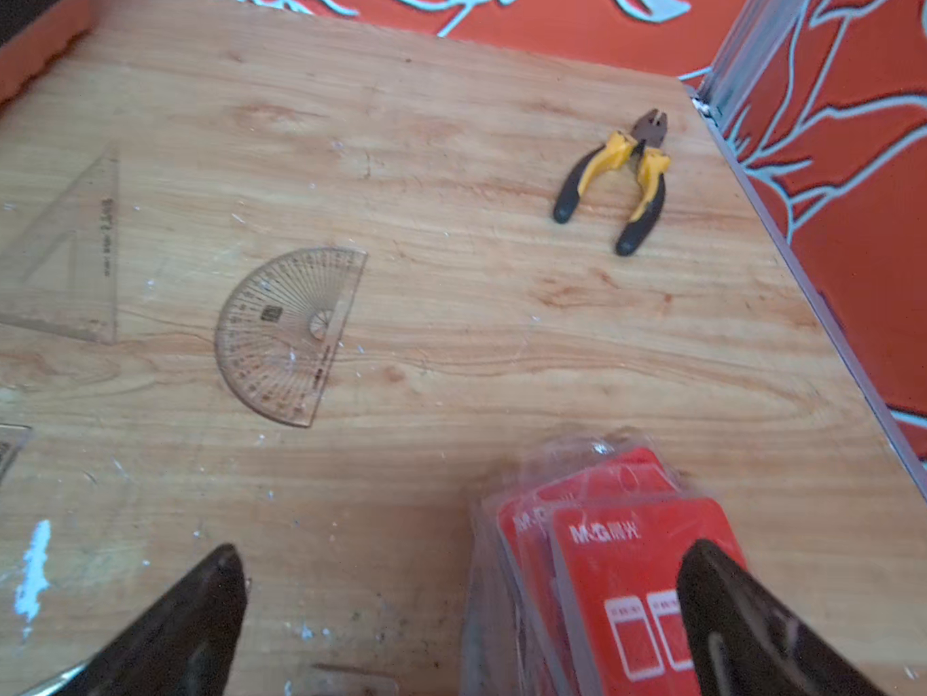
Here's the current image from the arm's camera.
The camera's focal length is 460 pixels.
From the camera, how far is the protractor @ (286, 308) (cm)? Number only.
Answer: 22.4
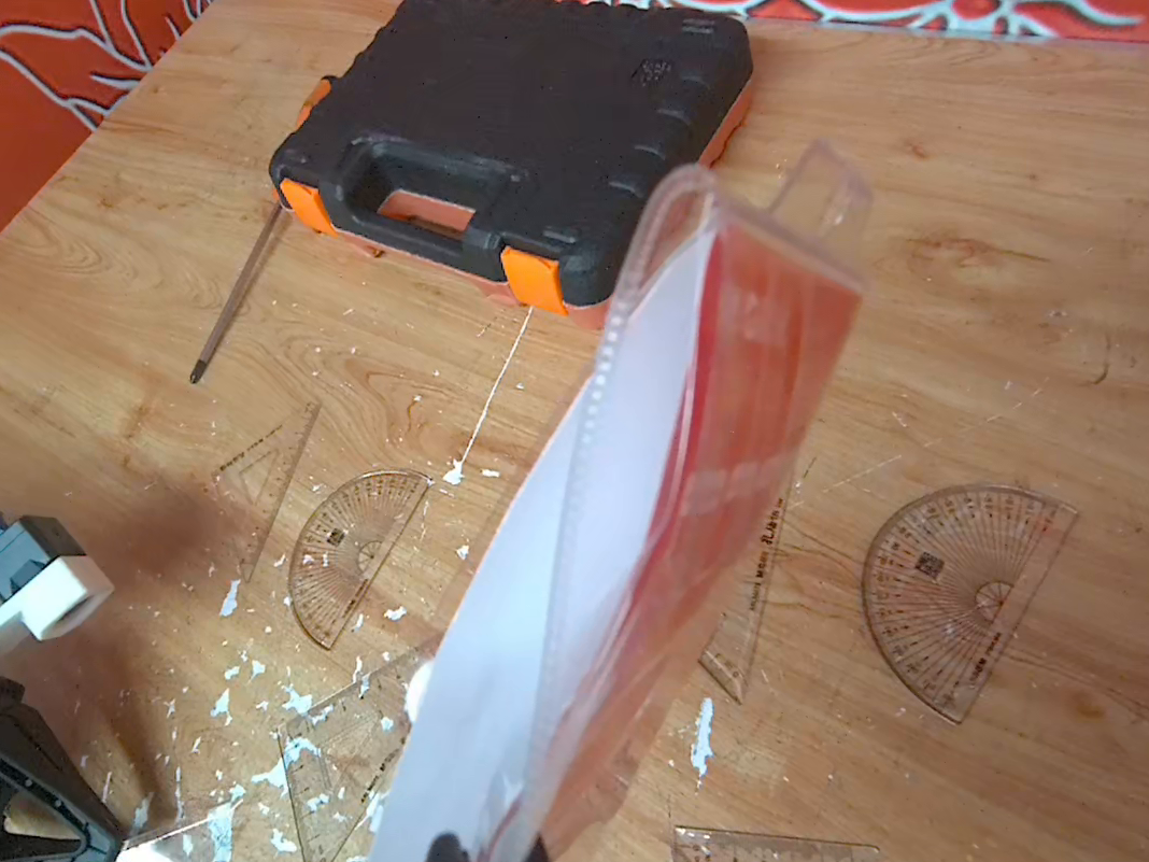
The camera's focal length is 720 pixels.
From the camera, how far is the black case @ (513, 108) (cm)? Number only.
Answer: 43.5
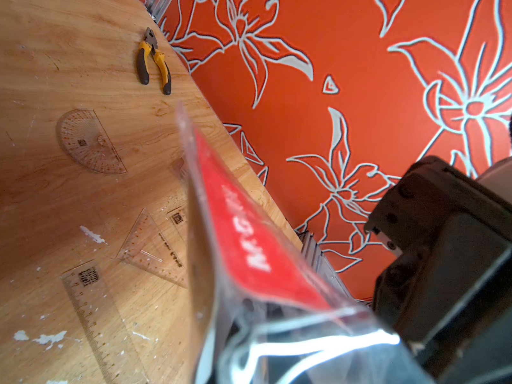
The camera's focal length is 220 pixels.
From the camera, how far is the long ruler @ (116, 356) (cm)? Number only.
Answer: 21.0
